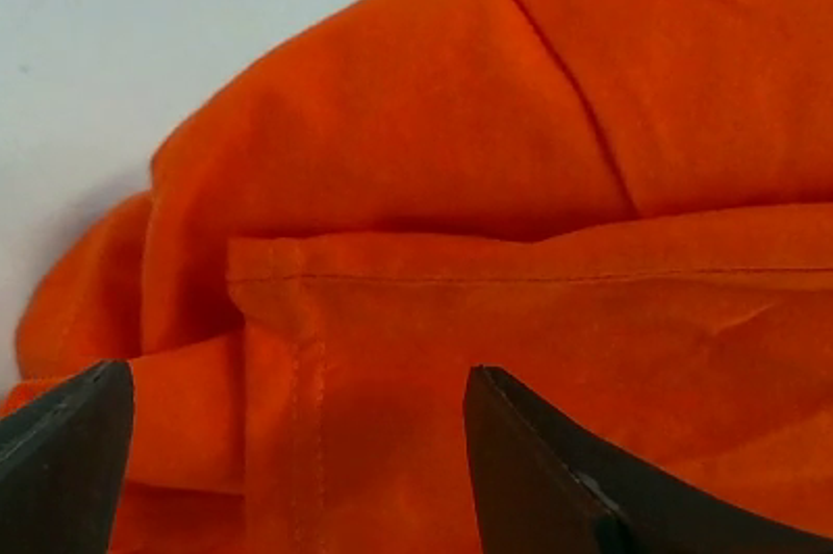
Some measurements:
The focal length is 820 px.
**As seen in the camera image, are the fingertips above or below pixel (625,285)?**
below

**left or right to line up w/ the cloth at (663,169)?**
right

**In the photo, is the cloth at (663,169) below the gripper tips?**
no

